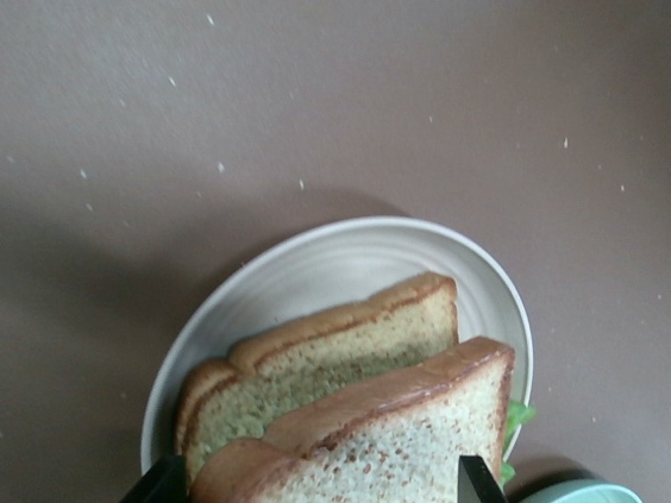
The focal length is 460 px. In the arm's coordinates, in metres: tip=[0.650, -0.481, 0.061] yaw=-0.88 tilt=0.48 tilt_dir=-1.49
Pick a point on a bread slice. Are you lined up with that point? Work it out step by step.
Bread slice: pixel (286, 368)
Where the gripper would land: (323, 464)
Offset right in the picture ≈ 0.001 m
Offset up in the picture ≈ 0.016 m
Picture right, in the arm's axes = (cos(yaw), sin(yaw)) = (cos(-0.88), sin(-0.88)) = (0.637, -0.771)
Picture up, in the arm's axes = (-sin(yaw), cos(yaw)) = (0.771, 0.637)
Move = offset right × picture right + offset up × picture up = 0.001 × (0.637, -0.771) + 0.016 × (0.771, 0.637) = (0.013, 0.009) m
Goal = tip + move = (0.650, -0.481) + (0.013, 0.009) = (0.663, -0.472) m
Distance to move = √(0.013² + 0.009²) = 0.016 m
Lined up (within 0.02 m)? 0.016 < 0.02, so yes
